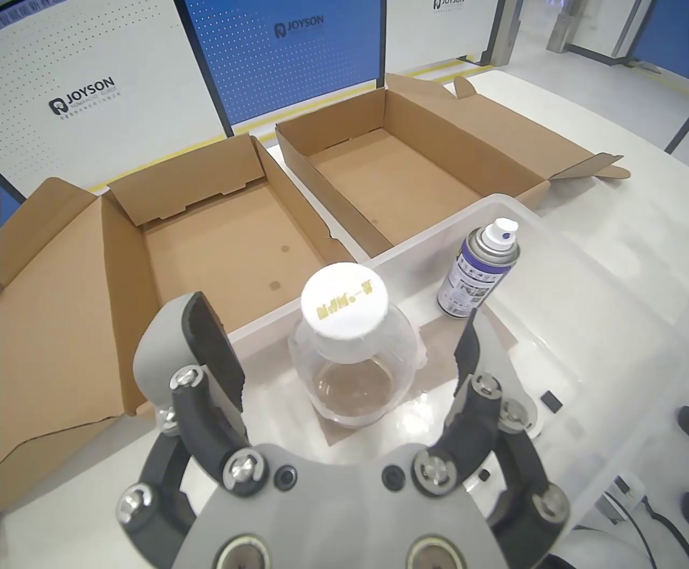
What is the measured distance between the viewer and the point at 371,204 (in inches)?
14.70

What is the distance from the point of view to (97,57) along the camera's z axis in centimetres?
132.8

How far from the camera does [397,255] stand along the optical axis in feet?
0.68

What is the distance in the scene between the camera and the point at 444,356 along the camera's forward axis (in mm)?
256

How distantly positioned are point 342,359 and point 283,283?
233 mm

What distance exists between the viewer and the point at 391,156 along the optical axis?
0.43 m

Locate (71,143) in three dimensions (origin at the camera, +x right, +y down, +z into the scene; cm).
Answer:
(-177.5, -100.6, 155.1)

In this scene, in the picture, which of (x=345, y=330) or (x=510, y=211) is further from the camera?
(x=510, y=211)

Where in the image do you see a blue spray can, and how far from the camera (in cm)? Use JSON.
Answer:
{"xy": [480, 266], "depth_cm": 20.2}

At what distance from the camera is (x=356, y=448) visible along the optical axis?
0.22m

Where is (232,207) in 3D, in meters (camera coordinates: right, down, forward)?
(-0.162, -0.133, 0.386)

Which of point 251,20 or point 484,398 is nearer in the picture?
point 484,398

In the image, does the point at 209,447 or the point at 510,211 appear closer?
the point at 209,447

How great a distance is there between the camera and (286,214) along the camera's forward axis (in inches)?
14.62

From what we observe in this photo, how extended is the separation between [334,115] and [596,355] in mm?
470

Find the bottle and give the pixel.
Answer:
[377, 394]

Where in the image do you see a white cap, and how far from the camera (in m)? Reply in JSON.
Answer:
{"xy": [344, 307], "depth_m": 0.081}

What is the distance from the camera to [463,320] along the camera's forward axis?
275 mm

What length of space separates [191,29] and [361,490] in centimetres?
241.1

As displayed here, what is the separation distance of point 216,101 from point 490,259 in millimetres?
2389
